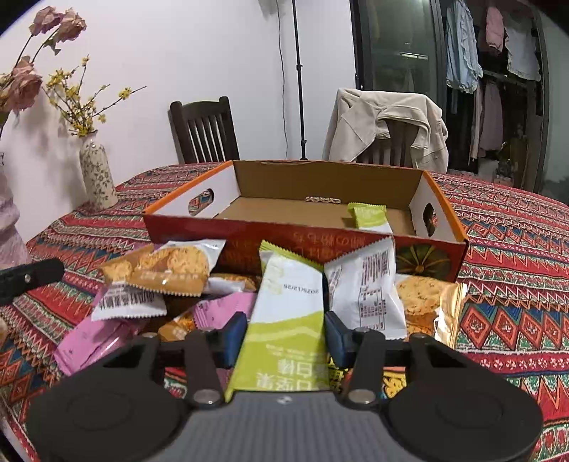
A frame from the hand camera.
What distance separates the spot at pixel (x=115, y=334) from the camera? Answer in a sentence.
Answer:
In this image, the depth of the spot at pixel (x=115, y=334) is roughly 180 millimetres.
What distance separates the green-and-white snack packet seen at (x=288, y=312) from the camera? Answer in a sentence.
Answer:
Measured from the camera, the green-and-white snack packet seen at (x=288, y=312) is 135 millimetres away.
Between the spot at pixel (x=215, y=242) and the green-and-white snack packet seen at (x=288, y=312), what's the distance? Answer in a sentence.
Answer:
distance from the spot at pixel (x=215, y=242) to the green-and-white snack packet seen at (x=288, y=312) is roughly 133 millimetres
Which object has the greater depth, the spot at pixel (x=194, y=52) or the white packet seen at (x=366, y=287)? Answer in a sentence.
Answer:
As for the spot at pixel (x=194, y=52) and the white packet seen at (x=366, y=287), the farther away is the spot at pixel (x=194, y=52).
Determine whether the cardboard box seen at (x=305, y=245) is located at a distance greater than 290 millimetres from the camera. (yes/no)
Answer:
no
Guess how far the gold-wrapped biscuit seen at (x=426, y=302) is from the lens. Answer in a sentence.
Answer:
The camera sees the gold-wrapped biscuit seen at (x=426, y=302) at a depth of 150 millimetres.
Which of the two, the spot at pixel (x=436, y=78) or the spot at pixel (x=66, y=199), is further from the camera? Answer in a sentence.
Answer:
Between the spot at pixel (x=436, y=78) and the spot at pixel (x=66, y=199), the object deeper in the scene is the spot at pixel (x=436, y=78).
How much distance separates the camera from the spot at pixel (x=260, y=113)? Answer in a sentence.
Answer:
Along the camera's viewing axis, the spot at pixel (x=260, y=113) is 1444 millimetres out.
